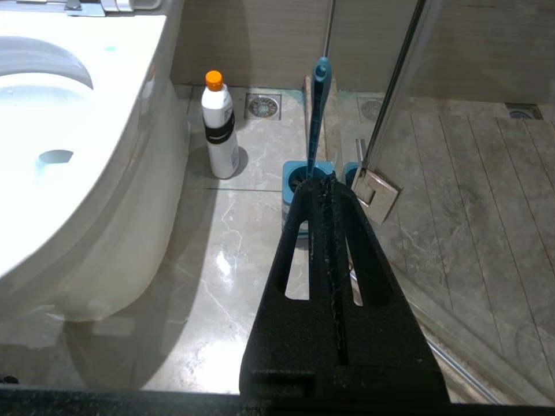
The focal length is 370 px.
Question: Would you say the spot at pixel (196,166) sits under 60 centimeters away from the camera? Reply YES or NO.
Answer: NO.

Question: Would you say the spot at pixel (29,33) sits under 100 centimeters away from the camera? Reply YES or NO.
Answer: YES.

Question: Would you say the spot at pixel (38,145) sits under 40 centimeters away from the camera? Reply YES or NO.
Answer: NO.

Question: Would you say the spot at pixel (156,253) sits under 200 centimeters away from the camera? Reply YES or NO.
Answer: YES.

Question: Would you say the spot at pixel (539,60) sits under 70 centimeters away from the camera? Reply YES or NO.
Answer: YES.

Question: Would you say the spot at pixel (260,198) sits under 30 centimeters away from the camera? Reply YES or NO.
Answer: NO.

